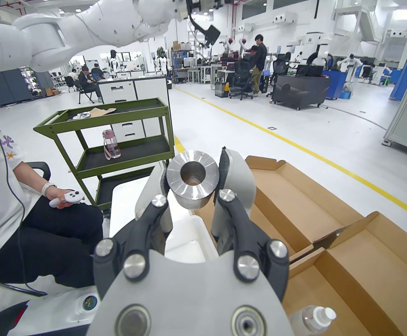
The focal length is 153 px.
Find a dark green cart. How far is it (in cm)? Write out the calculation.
Position in the image: (95, 159)
Opposite edges: (70, 169), (159, 99)
Size in pixels = sqrt((159 - 70)**2 + (169 - 99)**2) = 113 px
Physical size ~ 73.2 cm
Distance = focal length * physical size / size in pixels = 153 * 73.2 / 113 = 99.1 cm
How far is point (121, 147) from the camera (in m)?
1.23
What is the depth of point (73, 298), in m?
0.48
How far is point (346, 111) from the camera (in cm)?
288.1
